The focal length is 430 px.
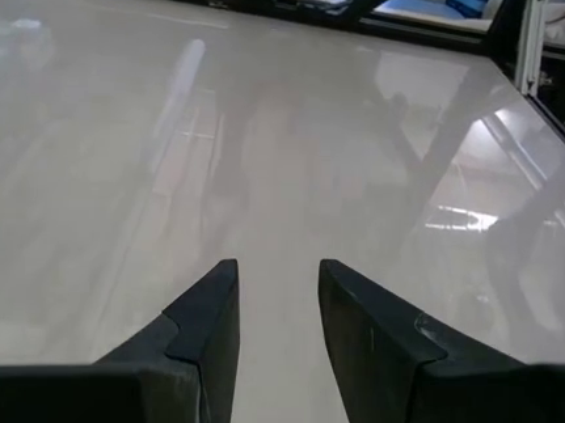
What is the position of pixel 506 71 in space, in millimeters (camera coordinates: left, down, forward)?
(-319, -202, 638)

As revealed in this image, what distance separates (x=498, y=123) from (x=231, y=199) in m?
0.35

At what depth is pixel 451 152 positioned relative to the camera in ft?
1.40

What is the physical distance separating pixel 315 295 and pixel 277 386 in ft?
0.21

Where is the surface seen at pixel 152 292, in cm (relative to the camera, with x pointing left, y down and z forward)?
(7.3, 4.6, 23.3)

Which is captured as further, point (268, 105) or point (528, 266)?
point (268, 105)

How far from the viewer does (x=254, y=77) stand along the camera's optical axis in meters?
0.47

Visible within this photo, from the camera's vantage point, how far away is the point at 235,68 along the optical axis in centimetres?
47.7

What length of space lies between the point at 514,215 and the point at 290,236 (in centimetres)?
19.9

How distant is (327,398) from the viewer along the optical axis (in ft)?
0.69

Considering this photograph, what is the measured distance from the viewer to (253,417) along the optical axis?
0.642 ft

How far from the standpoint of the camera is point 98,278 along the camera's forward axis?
0.23 metres

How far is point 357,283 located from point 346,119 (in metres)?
0.36

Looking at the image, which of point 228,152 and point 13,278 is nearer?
point 13,278

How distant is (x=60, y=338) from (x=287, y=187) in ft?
0.63

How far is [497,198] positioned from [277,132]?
197 millimetres

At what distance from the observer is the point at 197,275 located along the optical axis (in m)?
0.25

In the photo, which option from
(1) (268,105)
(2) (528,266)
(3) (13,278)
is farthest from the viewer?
(1) (268,105)

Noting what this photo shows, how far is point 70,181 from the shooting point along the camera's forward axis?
28.7 centimetres

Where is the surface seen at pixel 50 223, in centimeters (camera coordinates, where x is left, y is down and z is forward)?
(14.7, 0.8, 25.4)

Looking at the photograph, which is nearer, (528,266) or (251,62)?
(528,266)

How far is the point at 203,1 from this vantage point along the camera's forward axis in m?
0.61

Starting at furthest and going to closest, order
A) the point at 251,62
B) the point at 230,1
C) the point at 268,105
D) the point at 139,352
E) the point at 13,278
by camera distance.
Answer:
the point at 230,1, the point at 251,62, the point at 268,105, the point at 13,278, the point at 139,352
